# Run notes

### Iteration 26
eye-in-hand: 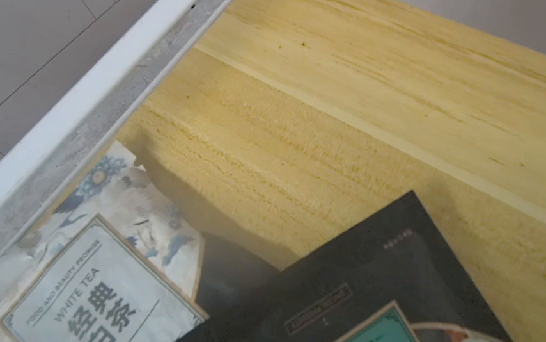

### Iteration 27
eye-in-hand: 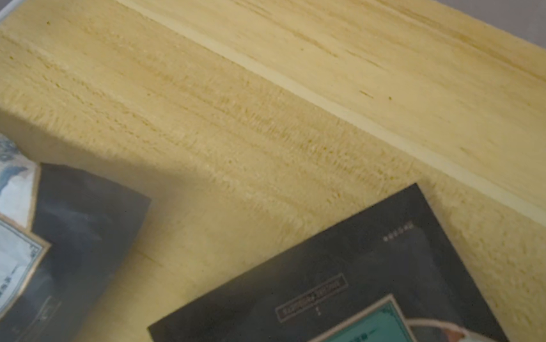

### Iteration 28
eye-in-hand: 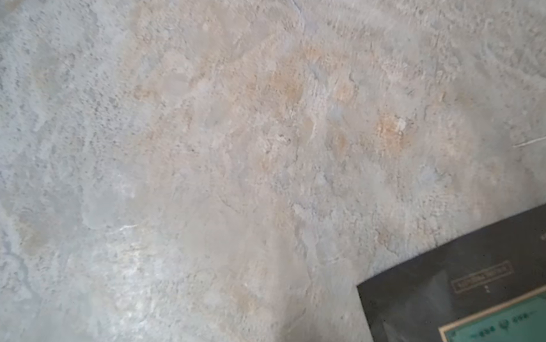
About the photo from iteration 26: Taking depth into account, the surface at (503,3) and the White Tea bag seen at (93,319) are 15.9 inches apart.
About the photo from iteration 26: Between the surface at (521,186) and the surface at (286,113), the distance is 3.2 inches.

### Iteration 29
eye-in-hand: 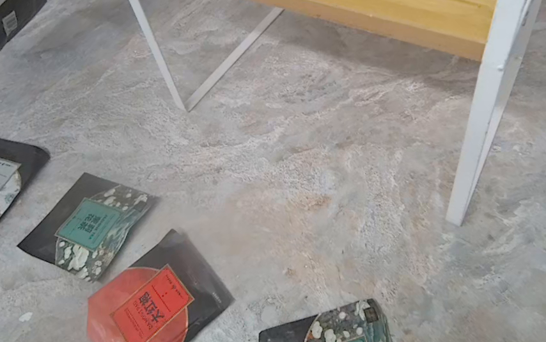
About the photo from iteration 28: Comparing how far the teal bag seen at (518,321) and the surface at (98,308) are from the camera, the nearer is the teal bag seen at (518,321).
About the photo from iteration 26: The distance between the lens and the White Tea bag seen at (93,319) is 5.3 inches.
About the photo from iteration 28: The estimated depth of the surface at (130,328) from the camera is 5.9 inches.
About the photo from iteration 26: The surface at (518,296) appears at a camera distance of 4.5 inches.
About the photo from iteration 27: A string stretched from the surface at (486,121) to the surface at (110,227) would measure 4.4 inches.
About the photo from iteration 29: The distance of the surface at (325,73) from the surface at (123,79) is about 9.4 inches.
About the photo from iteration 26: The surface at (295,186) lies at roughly 5.7 inches from the camera.
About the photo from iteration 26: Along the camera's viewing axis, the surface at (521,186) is 5.0 inches out.
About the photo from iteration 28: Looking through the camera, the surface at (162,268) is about 6.1 inches away.
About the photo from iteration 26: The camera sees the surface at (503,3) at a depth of 14.6 inches.
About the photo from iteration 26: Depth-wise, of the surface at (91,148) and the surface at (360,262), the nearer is the surface at (360,262).
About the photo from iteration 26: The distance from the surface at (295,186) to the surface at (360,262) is 1.4 inches.
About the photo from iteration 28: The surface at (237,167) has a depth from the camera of 6.2 inches.
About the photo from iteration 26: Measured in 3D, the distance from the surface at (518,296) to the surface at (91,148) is 5.7 inches.
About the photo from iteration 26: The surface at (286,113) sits 6.2 inches from the camera.
